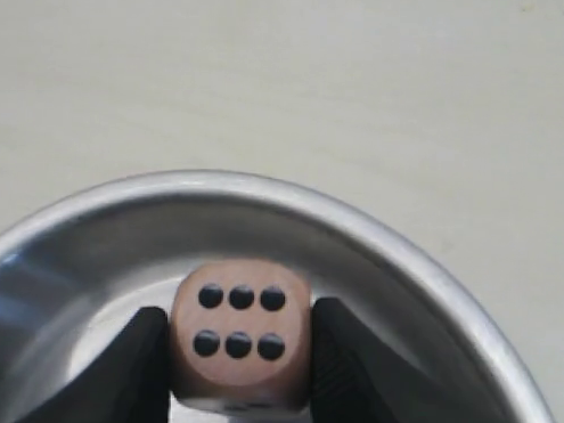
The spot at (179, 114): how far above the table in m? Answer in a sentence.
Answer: Relative to the table, the height of the spot at (179, 114) is 0.000 m.
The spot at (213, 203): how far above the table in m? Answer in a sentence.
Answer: Measured up from the table, the spot at (213, 203) is at 0.044 m.
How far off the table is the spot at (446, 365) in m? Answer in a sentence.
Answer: Measured up from the table, the spot at (446, 365) is at 0.033 m.
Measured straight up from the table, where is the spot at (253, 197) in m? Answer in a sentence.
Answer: Measured up from the table, the spot at (253, 197) is at 0.049 m.
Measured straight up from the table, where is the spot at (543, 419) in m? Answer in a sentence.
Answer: Relative to the table, the height of the spot at (543, 419) is 0.050 m.
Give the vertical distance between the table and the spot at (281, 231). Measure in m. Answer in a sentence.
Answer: The spot at (281, 231) is 0.038 m above the table.
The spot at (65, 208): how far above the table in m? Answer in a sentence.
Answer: The spot at (65, 208) is 0.048 m above the table.
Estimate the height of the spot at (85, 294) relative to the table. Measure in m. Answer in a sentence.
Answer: Relative to the table, the height of the spot at (85, 294) is 0.015 m.
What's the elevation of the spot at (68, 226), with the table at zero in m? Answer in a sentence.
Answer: Measured up from the table, the spot at (68, 226) is at 0.044 m.
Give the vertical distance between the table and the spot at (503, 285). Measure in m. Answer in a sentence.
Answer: Relative to the table, the height of the spot at (503, 285) is 0.000 m.
